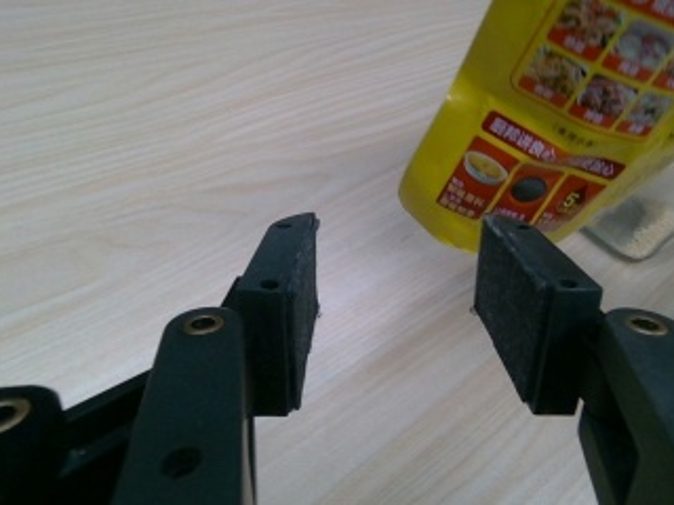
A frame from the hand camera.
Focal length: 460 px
- Is the point at column 434, row 371 out past 260 millimeters from the camera? Return a boolean.
- False
- What is the depth value of the point at column 335, row 99, in millimeters? Roughly is fine.
- 314 millimeters.
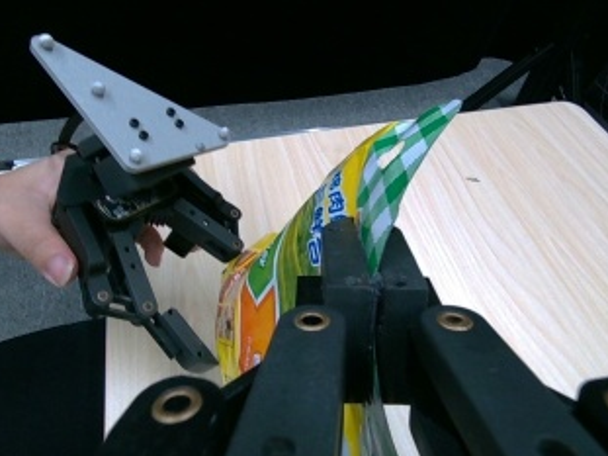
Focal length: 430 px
- Is the point at column 401, row 419 out past 200 millimeters from the camera? Return a boolean.
- True
- What is the depth value of the point at column 4, row 370, in millimeters? Roughly is fine.
- 397 millimeters.
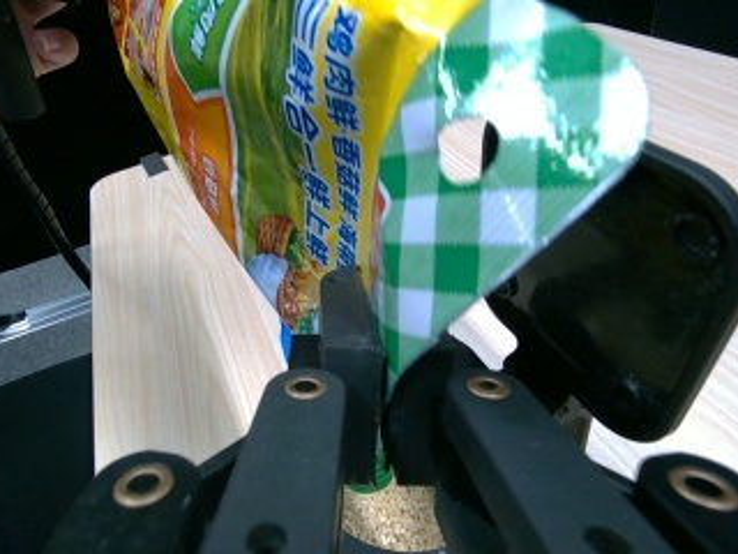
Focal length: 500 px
- Is the point at column 167, row 204 out past 1000 millimeters from the camera? Return a boolean.
- False
- What is the depth value of the point at column 494, row 213, in millimeters? Roughly is fine.
- 66 millimeters.
